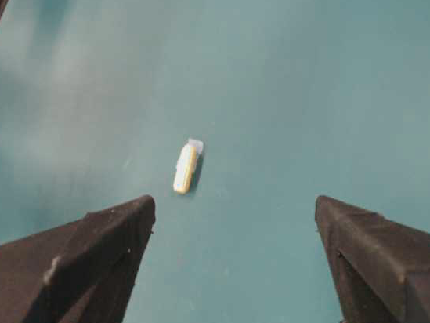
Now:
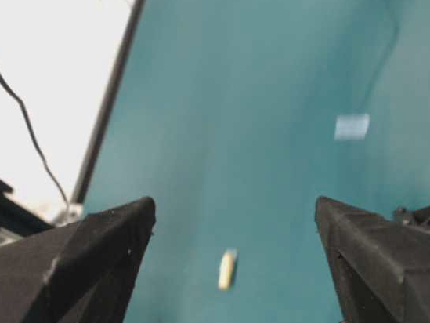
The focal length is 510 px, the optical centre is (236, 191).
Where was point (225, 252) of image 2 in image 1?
[186, 143]
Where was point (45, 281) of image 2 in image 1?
on the gripper
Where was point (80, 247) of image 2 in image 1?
on the gripper
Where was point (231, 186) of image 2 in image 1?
[203, 49]
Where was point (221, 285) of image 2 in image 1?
[177, 188]
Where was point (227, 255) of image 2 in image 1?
[190, 145]
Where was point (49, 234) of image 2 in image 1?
on the gripper
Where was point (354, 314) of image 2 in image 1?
on the gripper
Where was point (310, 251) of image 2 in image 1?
[309, 147]
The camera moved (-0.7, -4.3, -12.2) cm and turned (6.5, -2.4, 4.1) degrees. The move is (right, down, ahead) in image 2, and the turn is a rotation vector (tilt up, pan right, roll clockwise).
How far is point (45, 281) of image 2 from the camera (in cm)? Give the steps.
In image 1: it moves with the camera, so can't triangulate
Estimated depth ≈ 9.5 cm
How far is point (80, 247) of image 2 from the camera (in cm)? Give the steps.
In image 1: it moves with the camera, so can't triangulate
Estimated depth ≈ 10.7 cm
